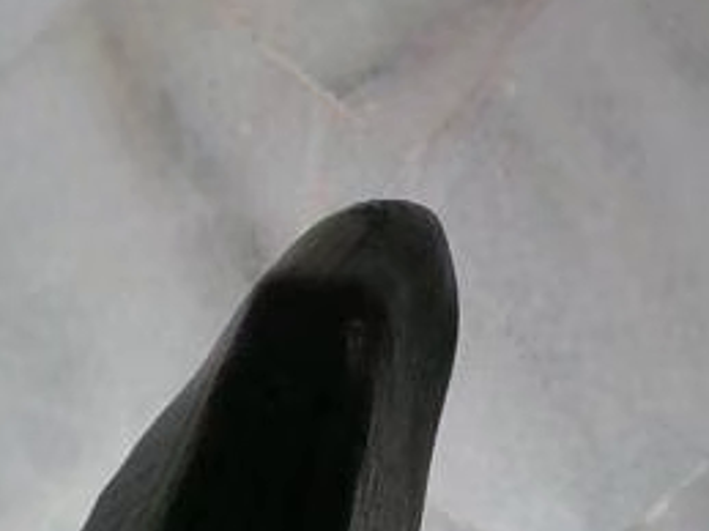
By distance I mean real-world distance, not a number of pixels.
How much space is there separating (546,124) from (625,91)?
54 mm

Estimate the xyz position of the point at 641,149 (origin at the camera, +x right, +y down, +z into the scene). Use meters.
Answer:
(0.174, -0.070, 0.659)

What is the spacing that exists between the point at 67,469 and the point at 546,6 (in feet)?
1.478

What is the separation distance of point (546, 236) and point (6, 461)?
411mm

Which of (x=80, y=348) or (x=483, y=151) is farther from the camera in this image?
(x=80, y=348)

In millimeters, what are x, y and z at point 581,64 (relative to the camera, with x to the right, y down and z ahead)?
(139, -124, 671)

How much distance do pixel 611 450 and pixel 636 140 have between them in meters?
0.190

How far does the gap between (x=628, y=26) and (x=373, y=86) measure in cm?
16.9

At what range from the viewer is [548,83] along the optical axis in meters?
0.679

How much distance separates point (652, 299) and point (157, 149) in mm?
349

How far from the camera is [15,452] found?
2.734 feet

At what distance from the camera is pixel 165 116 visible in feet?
2.562

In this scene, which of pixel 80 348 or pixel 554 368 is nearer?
pixel 554 368

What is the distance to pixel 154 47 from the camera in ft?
2.571

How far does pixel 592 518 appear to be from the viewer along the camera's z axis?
0.680 meters

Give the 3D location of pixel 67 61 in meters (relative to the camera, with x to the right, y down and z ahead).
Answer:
(-0.196, -0.143, 0.811)

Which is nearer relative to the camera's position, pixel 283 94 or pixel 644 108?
pixel 644 108

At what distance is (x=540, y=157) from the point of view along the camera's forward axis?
683mm

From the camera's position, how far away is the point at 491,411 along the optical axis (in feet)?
2.301

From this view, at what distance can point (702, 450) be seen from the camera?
0.653 metres

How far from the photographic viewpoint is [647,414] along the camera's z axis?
2.181 ft
